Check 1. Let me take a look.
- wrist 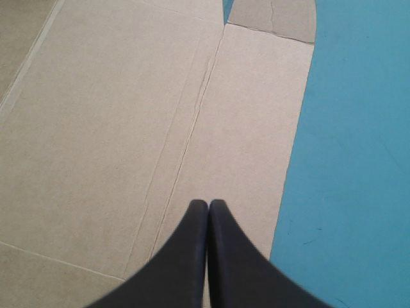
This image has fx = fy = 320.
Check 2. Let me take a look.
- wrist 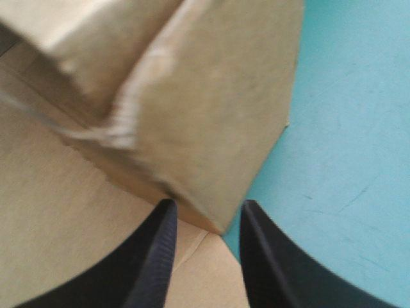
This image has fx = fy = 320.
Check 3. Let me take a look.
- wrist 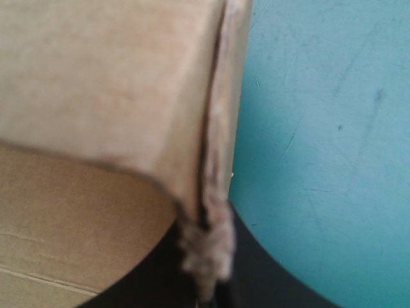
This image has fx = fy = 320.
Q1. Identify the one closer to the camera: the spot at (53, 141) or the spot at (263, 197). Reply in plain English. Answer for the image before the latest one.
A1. That would be the spot at (263, 197).

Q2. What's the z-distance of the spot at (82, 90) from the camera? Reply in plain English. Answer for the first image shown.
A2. It's about 320 millimetres away.

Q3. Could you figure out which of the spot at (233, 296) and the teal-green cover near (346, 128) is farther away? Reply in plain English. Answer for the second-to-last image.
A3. The more distant is the teal-green cover near (346, 128).

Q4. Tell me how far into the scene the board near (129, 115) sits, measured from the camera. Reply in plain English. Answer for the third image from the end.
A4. The camera is 312 millimetres from the board near (129, 115).

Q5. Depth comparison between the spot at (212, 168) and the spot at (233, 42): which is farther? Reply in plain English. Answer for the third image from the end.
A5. Farther: the spot at (233, 42)

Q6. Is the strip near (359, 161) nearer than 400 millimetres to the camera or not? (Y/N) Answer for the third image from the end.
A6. Y

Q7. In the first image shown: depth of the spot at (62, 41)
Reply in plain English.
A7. Its depth is about 339 millimetres.

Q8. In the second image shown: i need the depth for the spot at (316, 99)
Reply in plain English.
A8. I'd estimate 254 millimetres.

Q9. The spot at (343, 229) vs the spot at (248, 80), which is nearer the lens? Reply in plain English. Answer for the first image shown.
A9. Closer: the spot at (343, 229)

